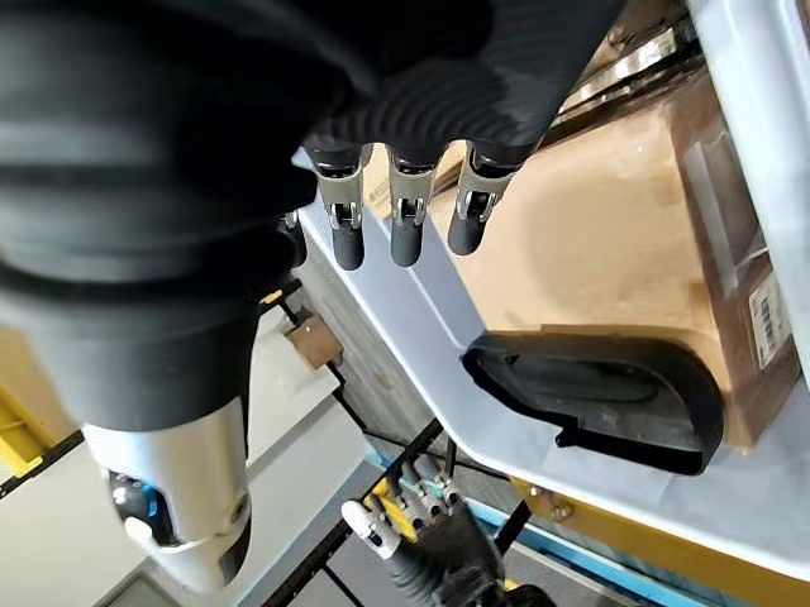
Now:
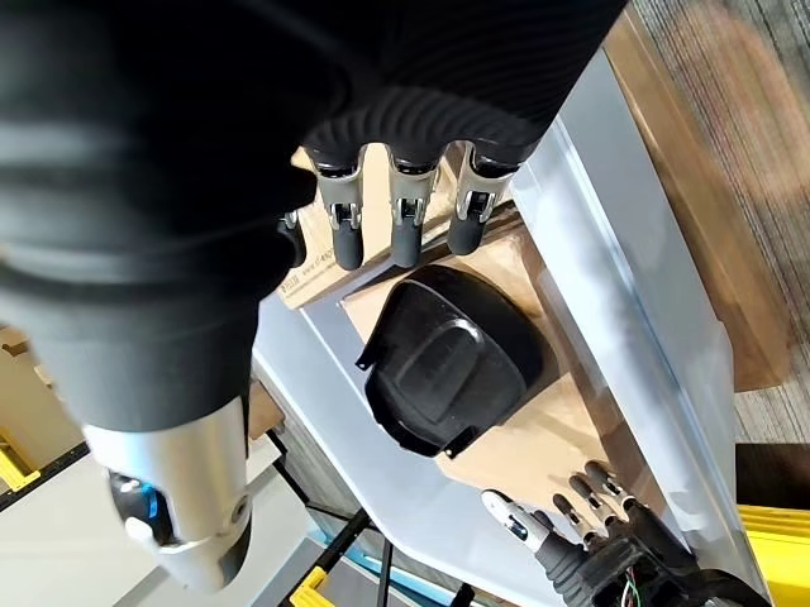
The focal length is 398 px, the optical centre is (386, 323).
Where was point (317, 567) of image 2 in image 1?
[385, 480]
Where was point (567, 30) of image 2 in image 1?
on the gripper
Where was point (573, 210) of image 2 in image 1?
[773, 58]
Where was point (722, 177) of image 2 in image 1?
out of view
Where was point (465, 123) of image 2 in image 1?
on the gripper
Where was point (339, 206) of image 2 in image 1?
on the gripper
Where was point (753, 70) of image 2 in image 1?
out of view
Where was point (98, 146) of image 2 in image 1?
on the gripper
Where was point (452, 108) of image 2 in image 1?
on the gripper
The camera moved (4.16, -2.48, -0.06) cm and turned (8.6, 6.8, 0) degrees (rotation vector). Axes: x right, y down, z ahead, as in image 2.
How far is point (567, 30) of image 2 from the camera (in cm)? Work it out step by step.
Match in image 1: it moves with the camera, so can't triangulate
Estimated depth ≈ 6.3 cm
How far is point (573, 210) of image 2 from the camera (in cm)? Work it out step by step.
Match in image 1: (773, 58)
Lens distortion: too large to triangulate
Estimated depth ≈ 16.7 cm
